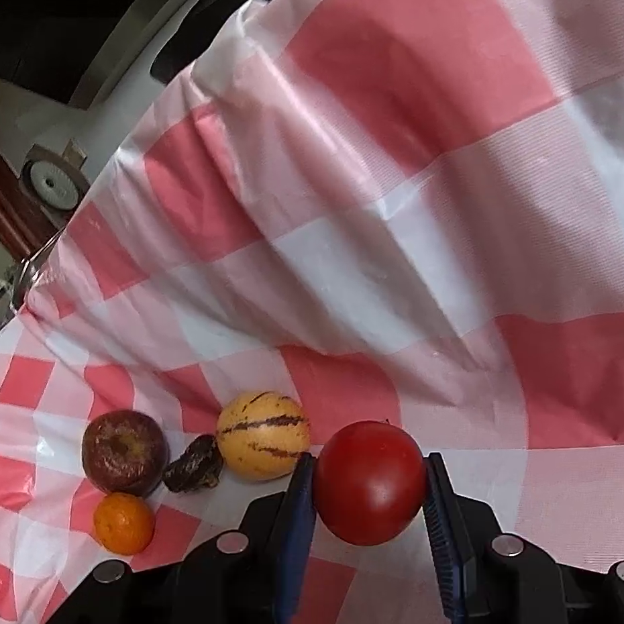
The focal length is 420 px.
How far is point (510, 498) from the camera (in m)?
0.138
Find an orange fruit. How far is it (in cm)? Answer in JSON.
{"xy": [123, 521], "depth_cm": 21.0}
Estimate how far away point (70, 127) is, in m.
0.803
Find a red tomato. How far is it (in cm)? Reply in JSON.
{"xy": [368, 469], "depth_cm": 10.2}
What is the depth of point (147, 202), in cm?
15.1
